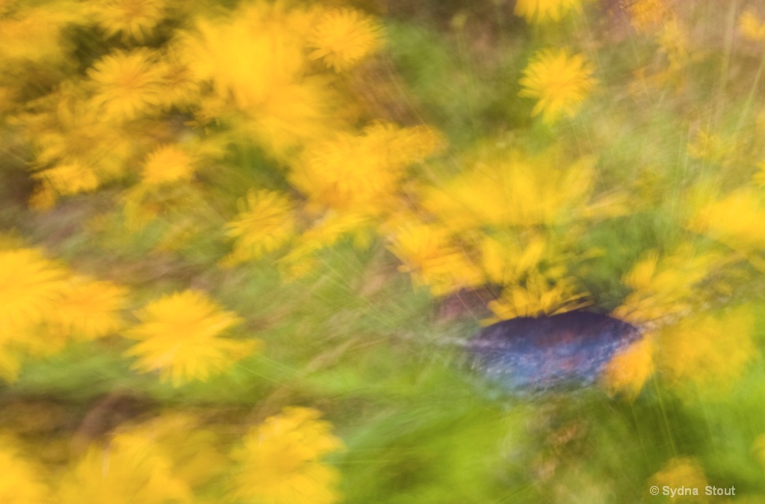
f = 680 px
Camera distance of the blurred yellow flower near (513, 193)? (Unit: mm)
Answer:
240 mm
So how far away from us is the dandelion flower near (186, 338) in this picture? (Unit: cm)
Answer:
20.7 cm
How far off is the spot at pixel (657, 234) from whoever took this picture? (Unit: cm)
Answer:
24.2 cm
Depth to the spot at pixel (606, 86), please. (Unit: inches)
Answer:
9.9 in
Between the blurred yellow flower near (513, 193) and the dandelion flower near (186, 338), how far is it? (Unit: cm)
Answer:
12.0 cm
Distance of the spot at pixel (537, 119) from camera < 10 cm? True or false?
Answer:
false
